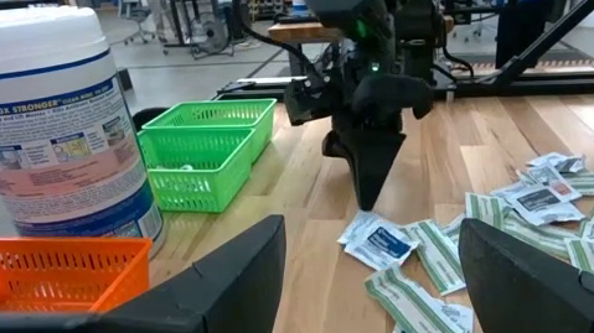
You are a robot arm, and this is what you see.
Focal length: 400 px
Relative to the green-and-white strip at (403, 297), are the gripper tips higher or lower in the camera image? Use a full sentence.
The gripper tips are higher in the camera image.

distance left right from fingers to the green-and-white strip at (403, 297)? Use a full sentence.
The lateral move that lines the hand up with the green-and-white strip at (403, 297) is 3.5 cm to the right.

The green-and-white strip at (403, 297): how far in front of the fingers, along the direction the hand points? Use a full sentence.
Looking down the gripper's axis, the fingertips are behind the green-and-white strip at (403, 297) by 15.7 cm.

